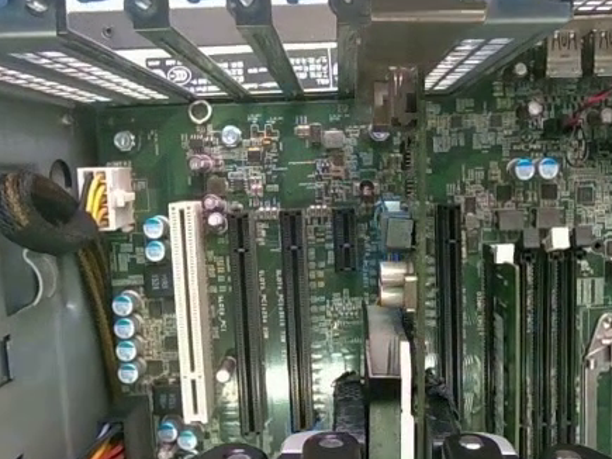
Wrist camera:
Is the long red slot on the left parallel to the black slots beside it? Yes, but it is white, not red.
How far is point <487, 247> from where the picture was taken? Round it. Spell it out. Twenty-two centimetres.
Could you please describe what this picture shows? The picture shows the inside of a computer case, with a green motherboard bearing expansion slots, capacitors and cables.
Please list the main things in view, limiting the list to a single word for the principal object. Motherboard
